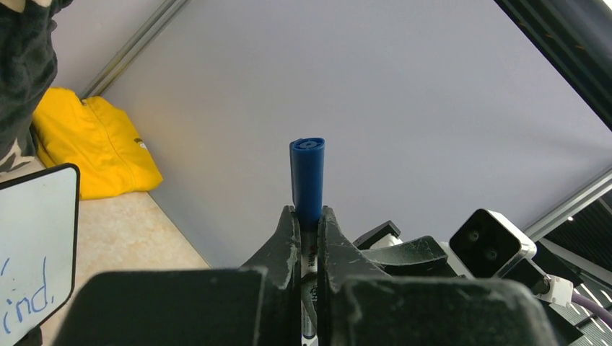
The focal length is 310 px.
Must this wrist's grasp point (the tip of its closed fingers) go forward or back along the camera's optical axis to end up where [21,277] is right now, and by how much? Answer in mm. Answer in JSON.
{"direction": "forward", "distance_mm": 196}

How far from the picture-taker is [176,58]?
2.722ft

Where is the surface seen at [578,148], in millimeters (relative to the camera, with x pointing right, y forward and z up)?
(611, 703, 56)

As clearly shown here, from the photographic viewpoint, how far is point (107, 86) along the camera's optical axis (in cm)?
86.6

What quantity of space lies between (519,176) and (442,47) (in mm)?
353

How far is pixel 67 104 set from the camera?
0.678 m

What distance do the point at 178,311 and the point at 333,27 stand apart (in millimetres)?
816

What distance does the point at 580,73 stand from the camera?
2.238 metres

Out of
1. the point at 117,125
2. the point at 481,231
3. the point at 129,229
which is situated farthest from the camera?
the point at 117,125

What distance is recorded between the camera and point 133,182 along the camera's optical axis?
0.728 m

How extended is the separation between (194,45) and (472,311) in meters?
0.921

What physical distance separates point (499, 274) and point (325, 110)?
62.2 cm

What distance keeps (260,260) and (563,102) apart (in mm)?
867

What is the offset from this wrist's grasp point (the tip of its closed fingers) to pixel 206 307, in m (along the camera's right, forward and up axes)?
(-0.013, -0.110, 0.002)

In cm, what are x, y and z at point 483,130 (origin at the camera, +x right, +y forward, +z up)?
(40.5, 72.9, 10.0)

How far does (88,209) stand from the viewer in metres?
0.613

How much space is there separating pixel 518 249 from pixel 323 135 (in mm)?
611

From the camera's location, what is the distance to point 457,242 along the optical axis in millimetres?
240

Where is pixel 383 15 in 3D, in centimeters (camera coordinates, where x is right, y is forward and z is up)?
(17.3, 73.8, 37.6)

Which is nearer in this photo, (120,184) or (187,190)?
(120,184)

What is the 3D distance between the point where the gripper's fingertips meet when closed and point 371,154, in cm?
64.6

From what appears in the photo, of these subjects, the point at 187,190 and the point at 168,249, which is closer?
the point at 168,249

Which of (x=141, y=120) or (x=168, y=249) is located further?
(x=141, y=120)

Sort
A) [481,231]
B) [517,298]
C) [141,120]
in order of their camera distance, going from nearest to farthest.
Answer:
[517,298]
[481,231]
[141,120]

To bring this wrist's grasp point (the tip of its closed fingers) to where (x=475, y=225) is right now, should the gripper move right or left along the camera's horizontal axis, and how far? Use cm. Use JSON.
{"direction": "right", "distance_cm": 12.3}

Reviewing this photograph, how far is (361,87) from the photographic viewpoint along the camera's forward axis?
763 millimetres

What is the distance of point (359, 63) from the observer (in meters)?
0.758
